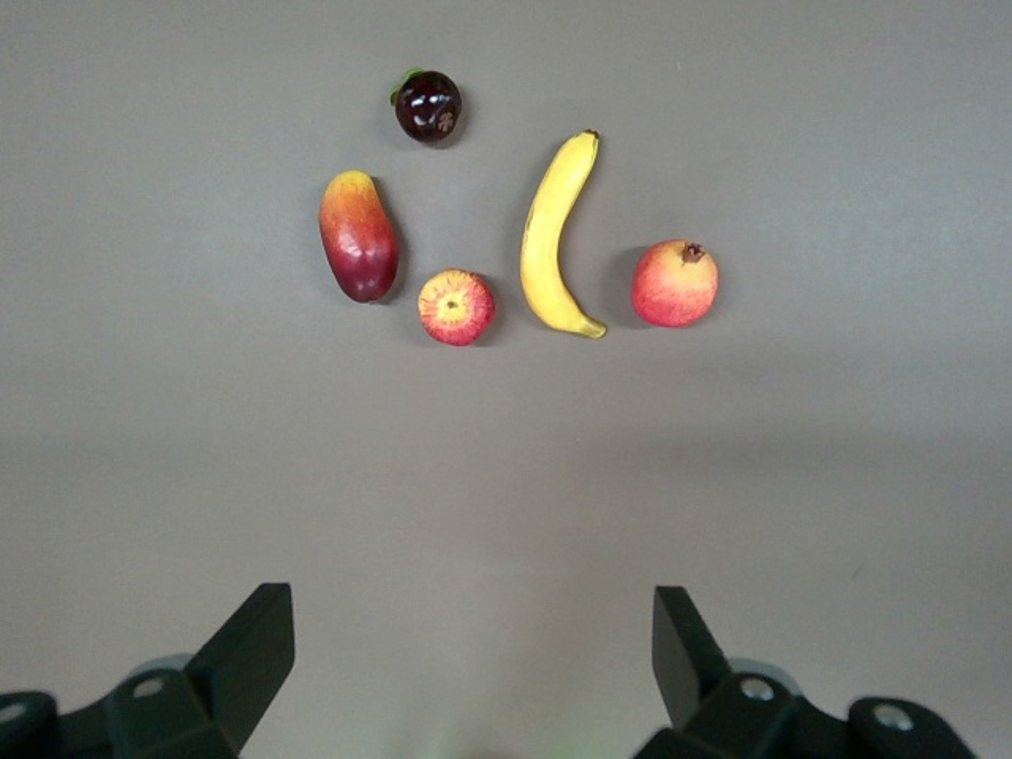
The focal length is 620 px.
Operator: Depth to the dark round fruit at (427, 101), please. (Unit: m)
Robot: 0.542 m
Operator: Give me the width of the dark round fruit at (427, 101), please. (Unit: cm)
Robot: 5.7 cm
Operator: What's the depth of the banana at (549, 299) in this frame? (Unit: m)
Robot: 0.578 m
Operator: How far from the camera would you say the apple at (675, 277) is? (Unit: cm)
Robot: 53.0 cm
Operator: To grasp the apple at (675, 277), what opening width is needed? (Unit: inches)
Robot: 2.9 in
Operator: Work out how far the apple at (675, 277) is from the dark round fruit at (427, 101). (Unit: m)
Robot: 0.269 m
